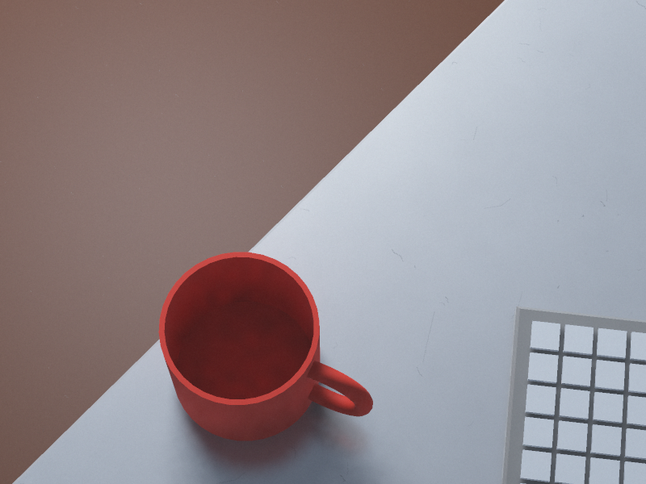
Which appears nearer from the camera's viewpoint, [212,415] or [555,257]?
[212,415]

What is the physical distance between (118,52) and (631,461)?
108.6cm

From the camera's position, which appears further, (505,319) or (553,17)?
(553,17)

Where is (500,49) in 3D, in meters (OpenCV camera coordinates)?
(0.111, -0.120, 1.001)

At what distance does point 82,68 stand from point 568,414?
1062 mm

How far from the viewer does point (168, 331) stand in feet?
2.865

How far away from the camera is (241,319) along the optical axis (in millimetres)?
935

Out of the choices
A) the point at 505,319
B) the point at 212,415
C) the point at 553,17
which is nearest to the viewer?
the point at 212,415

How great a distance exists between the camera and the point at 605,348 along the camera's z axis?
3.000 feet

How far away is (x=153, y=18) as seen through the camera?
1857 mm

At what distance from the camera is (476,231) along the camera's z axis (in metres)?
0.958

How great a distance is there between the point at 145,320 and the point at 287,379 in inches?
32.41

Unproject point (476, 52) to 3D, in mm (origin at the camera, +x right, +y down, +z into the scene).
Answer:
(96, -119, 1001)

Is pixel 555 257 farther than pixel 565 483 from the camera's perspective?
Yes

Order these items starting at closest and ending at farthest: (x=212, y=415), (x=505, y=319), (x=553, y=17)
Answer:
(x=212, y=415), (x=505, y=319), (x=553, y=17)

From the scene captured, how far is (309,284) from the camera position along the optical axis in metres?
0.947

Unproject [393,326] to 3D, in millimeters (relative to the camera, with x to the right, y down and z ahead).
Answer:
(41, 49, 937)

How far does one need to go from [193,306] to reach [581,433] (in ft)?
0.753

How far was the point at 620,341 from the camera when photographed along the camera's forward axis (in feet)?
3.005

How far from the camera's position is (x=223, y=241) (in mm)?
1759

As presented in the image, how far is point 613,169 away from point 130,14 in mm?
997

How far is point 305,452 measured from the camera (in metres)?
0.911

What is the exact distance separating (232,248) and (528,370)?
0.874 metres
